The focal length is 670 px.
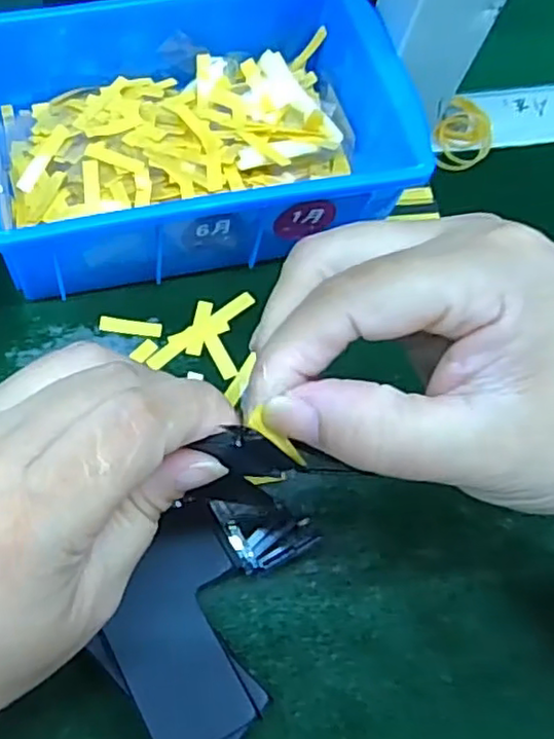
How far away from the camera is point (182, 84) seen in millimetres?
363

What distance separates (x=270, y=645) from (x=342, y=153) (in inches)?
9.63

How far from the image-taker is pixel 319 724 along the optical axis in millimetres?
261

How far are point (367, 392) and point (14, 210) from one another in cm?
22.3

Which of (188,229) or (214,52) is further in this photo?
(214,52)

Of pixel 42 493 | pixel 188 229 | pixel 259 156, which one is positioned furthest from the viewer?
pixel 259 156

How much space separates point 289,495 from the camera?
298mm

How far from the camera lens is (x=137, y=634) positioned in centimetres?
23.6

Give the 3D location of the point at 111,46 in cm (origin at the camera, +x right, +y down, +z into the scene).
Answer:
(-9.0, -17.4, 34.7)

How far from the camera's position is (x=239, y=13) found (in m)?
0.353

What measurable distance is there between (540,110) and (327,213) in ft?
0.629

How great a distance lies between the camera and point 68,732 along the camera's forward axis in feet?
0.782

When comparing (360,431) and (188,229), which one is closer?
(360,431)

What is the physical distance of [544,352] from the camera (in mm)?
164

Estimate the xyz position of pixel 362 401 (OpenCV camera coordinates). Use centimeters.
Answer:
(1.8, 0.7, 16.5)

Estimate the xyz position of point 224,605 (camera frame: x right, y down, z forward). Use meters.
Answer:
(-0.023, 0.095, 0.271)

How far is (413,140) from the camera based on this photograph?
310 mm

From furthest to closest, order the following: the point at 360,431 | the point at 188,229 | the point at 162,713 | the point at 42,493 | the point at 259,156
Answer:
the point at 259,156 → the point at 188,229 → the point at 162,713 → the point at 360,431 → the point at 42,493

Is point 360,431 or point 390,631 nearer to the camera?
point 360,431

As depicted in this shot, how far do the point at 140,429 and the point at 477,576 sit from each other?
0.661ft

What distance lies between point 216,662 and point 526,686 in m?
0.125

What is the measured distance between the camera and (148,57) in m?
0.356

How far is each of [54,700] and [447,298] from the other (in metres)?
0.201
